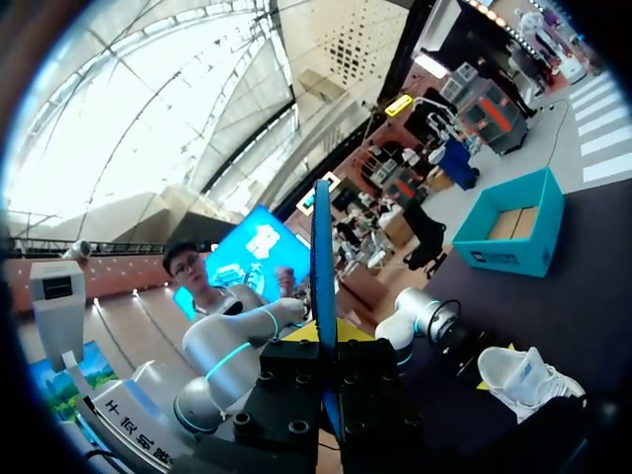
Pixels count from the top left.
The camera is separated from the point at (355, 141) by 659.1 cm.
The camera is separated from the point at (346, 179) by 660.0 cm.
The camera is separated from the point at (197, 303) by 71.5 cm.
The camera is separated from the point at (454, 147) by 281.5 cm.
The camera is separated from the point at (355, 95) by 529.3 cm.
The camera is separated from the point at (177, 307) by 269.7 cm.
